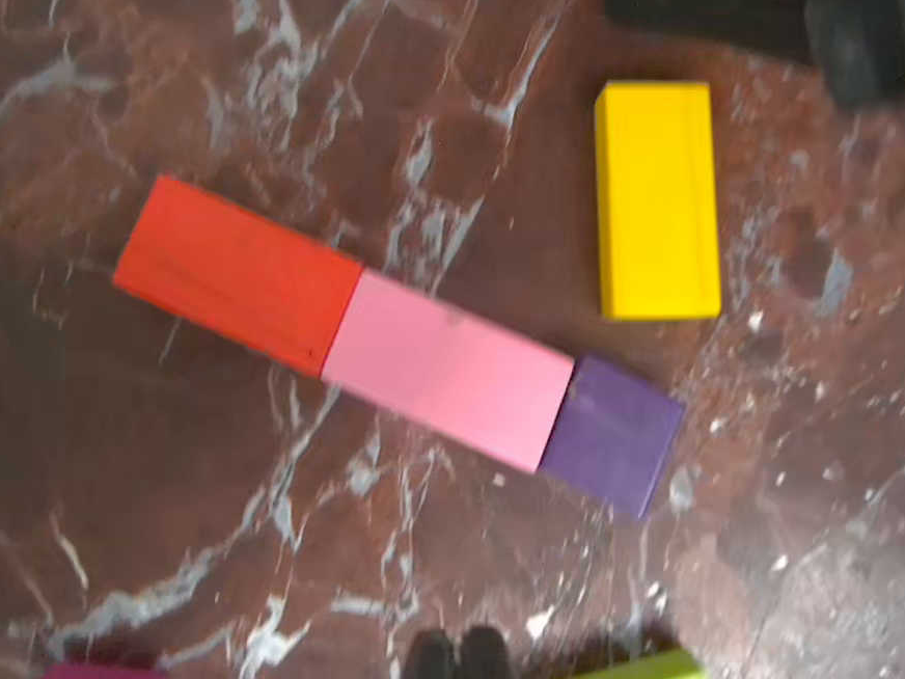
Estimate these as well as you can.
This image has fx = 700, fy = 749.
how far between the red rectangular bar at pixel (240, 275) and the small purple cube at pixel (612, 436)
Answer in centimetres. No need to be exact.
~10 cm

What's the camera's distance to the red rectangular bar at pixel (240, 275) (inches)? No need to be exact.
7 in or so.

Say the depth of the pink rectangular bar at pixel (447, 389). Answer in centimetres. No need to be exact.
About 18 cm.

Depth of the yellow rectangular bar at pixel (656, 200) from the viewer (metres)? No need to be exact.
The depth is 0.19 m.

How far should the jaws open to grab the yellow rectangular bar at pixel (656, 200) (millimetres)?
Probably around 32 mm.

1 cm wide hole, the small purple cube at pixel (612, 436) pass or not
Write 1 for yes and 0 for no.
0

